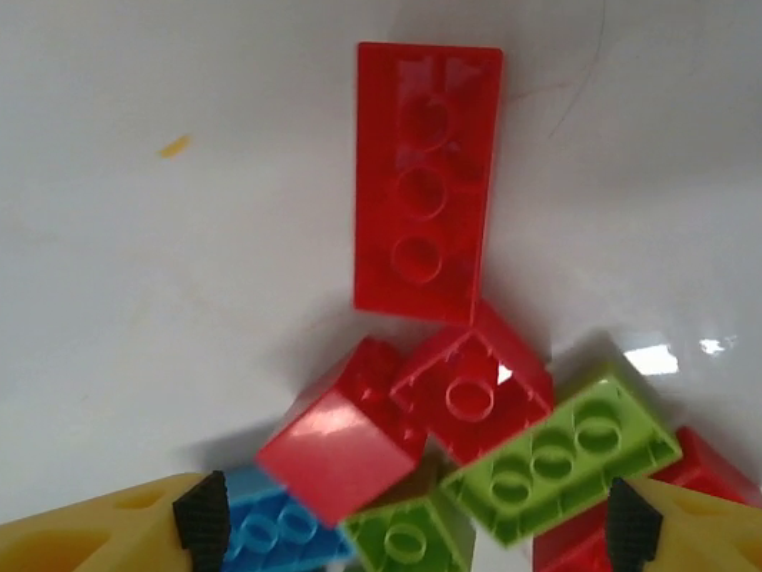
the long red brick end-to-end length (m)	0.064
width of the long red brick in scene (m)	0.032
